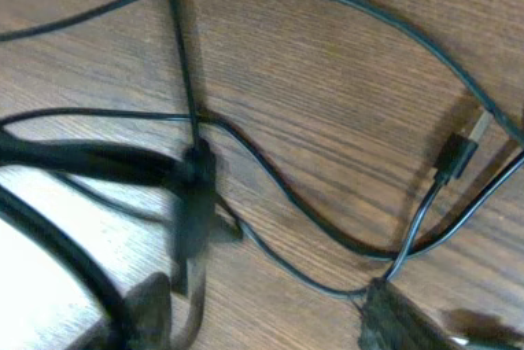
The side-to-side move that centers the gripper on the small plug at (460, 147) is 0.08 m right.
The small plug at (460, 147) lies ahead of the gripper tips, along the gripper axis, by 0.09 m.
